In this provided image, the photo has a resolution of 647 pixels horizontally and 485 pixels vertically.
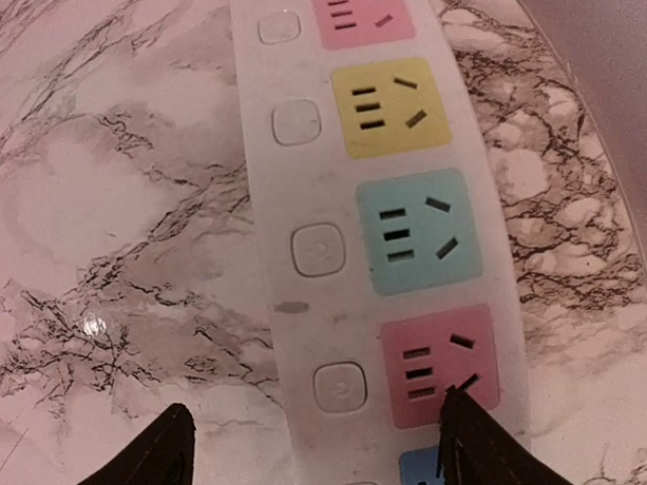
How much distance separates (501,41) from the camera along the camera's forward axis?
14.1 centimetres

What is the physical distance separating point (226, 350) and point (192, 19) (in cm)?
16.4

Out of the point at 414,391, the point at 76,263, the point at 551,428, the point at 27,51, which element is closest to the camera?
the point at 414,391

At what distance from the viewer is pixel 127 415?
13.7cm

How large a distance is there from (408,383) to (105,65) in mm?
210

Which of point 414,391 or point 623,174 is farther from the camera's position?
point 623,174

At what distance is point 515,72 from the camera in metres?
0.139

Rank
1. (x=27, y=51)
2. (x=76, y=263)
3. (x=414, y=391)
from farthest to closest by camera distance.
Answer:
(x=27, y=51) → (x=76, y=263) → (x=414, y=391)

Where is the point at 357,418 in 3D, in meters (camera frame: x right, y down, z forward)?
(0.011, 0.053, 0.101)

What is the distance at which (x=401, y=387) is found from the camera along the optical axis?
0.100 metres

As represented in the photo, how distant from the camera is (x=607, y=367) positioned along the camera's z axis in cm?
12.0

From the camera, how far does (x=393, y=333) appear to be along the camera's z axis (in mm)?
103

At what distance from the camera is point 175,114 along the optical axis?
0.495 feet

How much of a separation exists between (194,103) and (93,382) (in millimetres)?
140

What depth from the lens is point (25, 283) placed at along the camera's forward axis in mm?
150

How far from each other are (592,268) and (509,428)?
8.2 centimetres

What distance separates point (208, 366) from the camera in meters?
0.137

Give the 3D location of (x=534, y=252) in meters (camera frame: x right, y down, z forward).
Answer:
(0.085, 0.004, 0.130)

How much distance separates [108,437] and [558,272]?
0.706ft

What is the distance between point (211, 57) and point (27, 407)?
0.214 m

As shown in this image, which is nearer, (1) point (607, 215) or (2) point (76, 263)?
(1) point (607, 215)

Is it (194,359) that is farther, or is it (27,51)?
(27,51)

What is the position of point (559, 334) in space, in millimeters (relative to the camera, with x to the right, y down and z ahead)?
(97, 38, 125)
